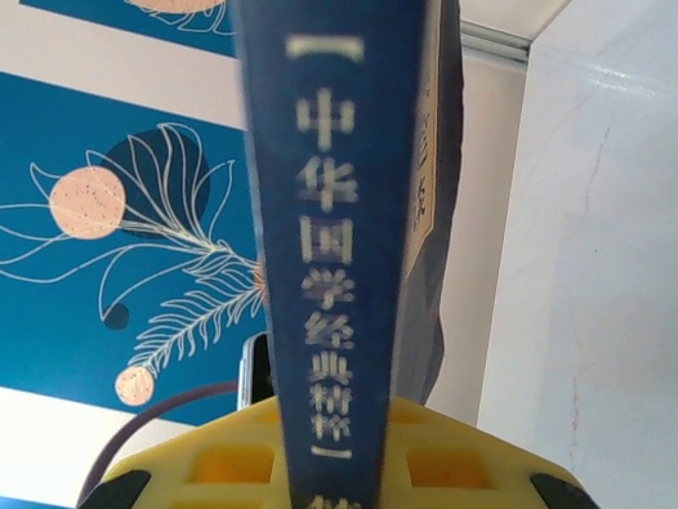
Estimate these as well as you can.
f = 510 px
Out of pixel <540, 480> and pixel <508, 52>, closest to the camera is pixel <540, 480>.
The depth gap between pixel <210, 476> and the farther pixel <209, 415> is five hundred ninety-one millimetres.
The straight-line distance between pixel <257, 96> and pixel <601, 371> is four hundred sixty-four millimetres.
Weighing pixel <261, 18> against pixel <601, 371> for camera distance, the nearer is pixel <261, 18>.
The distance from the camera to pixel <257, 96> is forty-two millimetres.
In the real scene, pixel <540, 480> and pixel <508, 52> are separated by eight hundred thirty-nine millimetres, point to point.
